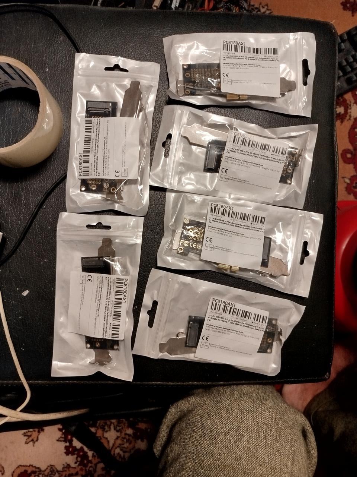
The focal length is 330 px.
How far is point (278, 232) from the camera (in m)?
0.315
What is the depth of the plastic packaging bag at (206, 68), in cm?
33.0
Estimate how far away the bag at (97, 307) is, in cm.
32.1
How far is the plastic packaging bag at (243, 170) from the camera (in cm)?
32.7
